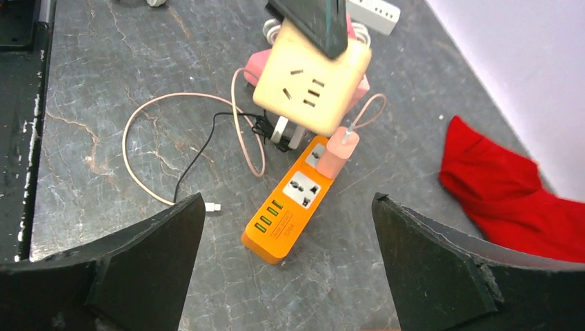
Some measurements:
Q: Which side of the gripper, left or right, faces toward the pink plug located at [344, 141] in the camera image?
A: right
Q: A stop to keep the pink plug from being dragged toward the gripper should go on which side of the pink plug, right or left, in the camera's view?
A: left
